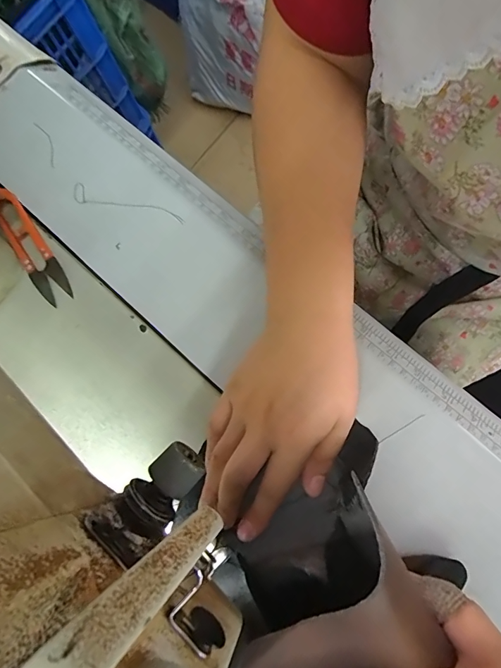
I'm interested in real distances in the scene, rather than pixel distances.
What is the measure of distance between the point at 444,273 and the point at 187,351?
0.893 feet

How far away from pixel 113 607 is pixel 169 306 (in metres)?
0.266

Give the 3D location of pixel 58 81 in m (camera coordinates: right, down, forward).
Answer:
(-0.179, -0.235, 0.392)

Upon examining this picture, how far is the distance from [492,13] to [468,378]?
1.163 ft

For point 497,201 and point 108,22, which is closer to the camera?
point 497,201

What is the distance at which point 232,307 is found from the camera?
0.319m

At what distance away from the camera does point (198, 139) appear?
112.6 cm

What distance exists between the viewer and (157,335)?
32.4 cm

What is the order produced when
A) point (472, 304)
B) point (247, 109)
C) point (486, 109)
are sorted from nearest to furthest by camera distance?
point (486, 109) → point (472, 304) → point (247, 109)

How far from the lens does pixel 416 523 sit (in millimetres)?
269

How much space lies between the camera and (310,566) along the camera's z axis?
0.240 meters

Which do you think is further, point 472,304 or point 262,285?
point 472,304

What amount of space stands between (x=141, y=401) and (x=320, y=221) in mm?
186

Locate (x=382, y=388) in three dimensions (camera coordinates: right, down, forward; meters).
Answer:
(0.097, 0.040, 0.295)

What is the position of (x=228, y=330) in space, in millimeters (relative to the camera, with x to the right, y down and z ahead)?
(-17, -3, 317)

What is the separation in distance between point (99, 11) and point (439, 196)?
729mm

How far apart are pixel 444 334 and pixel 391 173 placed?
18.4cm

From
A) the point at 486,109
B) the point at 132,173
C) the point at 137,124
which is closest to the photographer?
the point at 486,109

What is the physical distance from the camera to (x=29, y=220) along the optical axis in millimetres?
356

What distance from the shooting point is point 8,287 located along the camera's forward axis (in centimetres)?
34.8

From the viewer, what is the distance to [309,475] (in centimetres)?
26.8

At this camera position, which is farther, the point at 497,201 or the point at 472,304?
the point at 472,304

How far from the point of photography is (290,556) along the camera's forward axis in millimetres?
253
